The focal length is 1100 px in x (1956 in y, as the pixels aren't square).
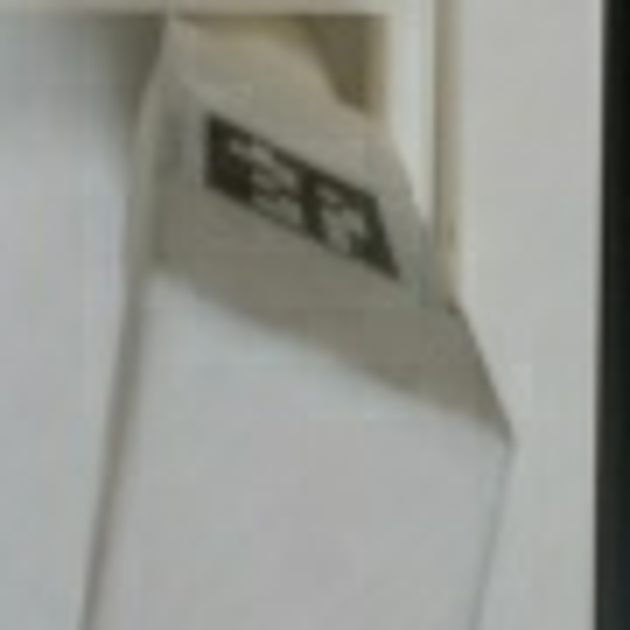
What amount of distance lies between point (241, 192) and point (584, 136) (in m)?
0.063

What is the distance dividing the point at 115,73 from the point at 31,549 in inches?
1.82

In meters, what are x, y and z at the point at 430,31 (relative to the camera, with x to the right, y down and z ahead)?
(0.016, -0.021, 0.148)

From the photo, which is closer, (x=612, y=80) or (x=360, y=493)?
(x=360, y=493)

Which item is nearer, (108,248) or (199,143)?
(199,143)

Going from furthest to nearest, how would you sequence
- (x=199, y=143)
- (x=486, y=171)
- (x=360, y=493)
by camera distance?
(x=486, y=171) > (x=199, y=143) > (x=360, y=493)

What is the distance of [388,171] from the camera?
0.447ft

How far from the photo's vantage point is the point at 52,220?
0.569ft

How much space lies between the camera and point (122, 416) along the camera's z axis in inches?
3.66

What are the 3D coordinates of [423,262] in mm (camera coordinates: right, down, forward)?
(12, -3, 118)

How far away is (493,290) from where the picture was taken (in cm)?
15.6

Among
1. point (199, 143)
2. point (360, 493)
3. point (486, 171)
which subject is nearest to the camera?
point (360, 493)

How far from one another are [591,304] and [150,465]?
8.6cm

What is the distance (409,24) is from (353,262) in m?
0.043

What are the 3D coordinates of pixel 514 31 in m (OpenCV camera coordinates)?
(0.027, -0.022, 0.150)

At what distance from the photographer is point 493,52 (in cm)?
15.0

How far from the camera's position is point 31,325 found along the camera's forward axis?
176 mm

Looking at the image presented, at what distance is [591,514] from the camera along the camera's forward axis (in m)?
0.164

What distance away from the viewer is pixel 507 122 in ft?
0.498

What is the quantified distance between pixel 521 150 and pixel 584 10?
0.014 metres

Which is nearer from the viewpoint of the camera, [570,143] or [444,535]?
[444,535]

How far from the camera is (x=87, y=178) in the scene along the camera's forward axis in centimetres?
17.3
